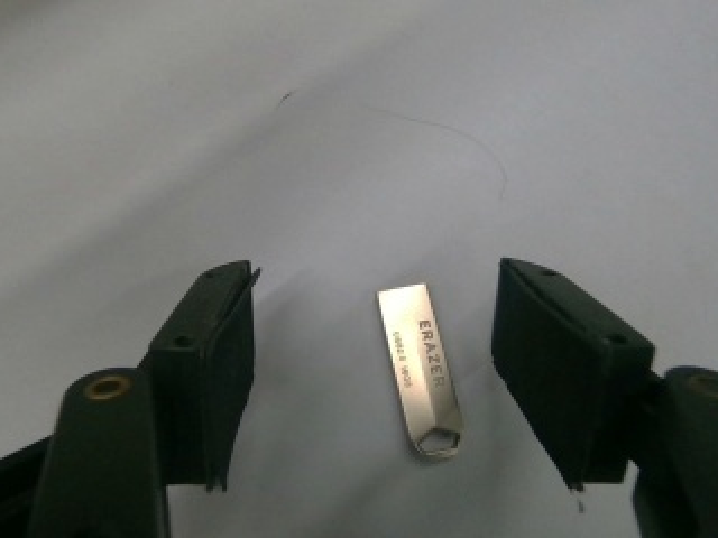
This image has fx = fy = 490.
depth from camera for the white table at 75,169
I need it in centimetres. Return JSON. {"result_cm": 12.4}
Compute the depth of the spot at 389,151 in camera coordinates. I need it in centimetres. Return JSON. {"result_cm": 13.1}
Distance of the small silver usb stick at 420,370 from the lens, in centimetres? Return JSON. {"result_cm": 11.2}
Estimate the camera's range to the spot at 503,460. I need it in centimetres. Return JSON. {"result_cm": 10.8}
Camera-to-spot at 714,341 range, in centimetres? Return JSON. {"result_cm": 11.9}
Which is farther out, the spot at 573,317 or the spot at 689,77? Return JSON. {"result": "spot at 689,77"}
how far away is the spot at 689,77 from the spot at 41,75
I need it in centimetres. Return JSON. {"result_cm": 18.4}
